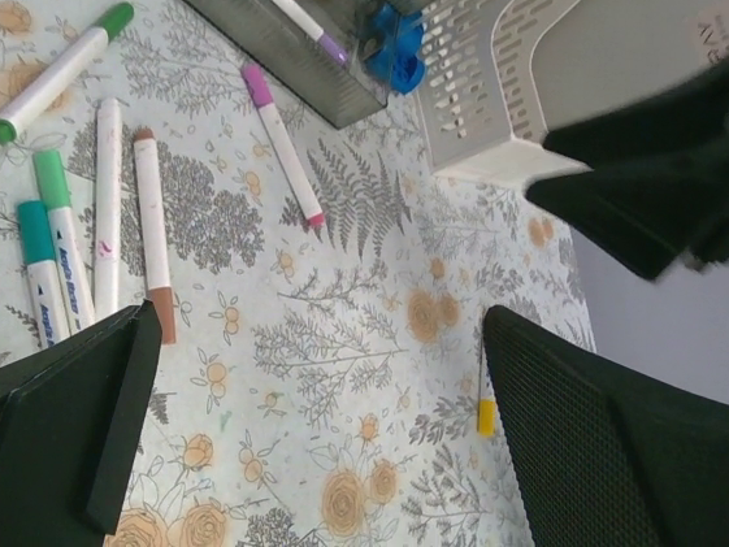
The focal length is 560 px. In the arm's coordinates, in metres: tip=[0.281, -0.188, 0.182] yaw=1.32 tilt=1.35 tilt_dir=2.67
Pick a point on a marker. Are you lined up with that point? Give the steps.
Marker: pixel (14, 117)
Spot straight below the gripper: (65, 378)
Gap right in the image ≈ -0.051 m
Gap up in the image ≈ 0.117 m
Image right, in the arm's axes = (cos(yaw), sin(yaw)) = (cos(1.32), sin(1.32)) = (0.248, 0.969)
Image up, in the arm's axes = (-sin(yaw), cos(yaw)) = (-0.969, 0.248)
Move = gap right × image right + gap up × image up = -0.051 × (0.248, 0.969) + 0.117 × (-0.969, 0.248) = (-0.126, -0.020) m
Goal = tip + move = (0.281, -0.188) + (-0.126, -0.020) = (0.155, -0.208) m
Distance to move = √((-0.126)² + (-0.020)²) = 0.128 m
Lined up (within 0.02 m)? 0.128 ≥ 0.02, so no
